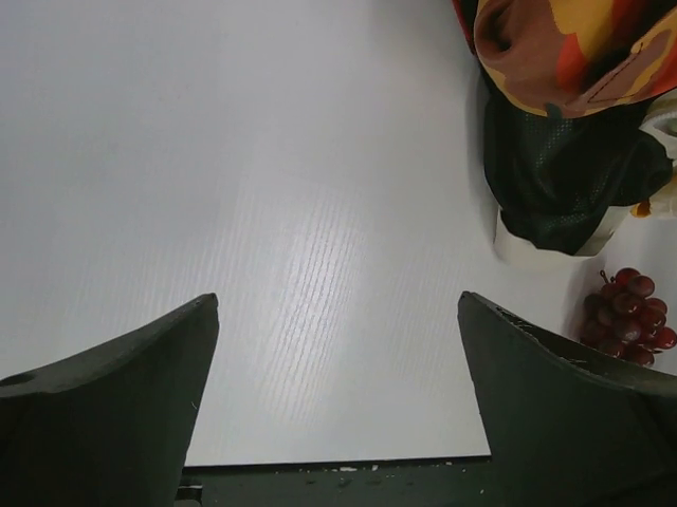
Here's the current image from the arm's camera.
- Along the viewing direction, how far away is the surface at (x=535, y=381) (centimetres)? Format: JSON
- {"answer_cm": 8.9}
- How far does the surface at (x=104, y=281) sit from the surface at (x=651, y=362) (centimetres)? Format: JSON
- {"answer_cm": 44.5}
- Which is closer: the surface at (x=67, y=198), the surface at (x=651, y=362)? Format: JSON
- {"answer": "surface at (x=67, y=198)"}
